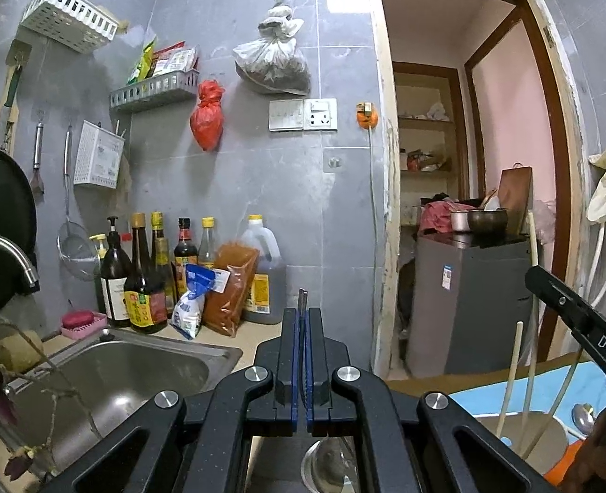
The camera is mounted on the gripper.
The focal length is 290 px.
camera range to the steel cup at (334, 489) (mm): 123
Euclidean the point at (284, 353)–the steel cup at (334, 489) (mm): 114
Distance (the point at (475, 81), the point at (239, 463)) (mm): 2251
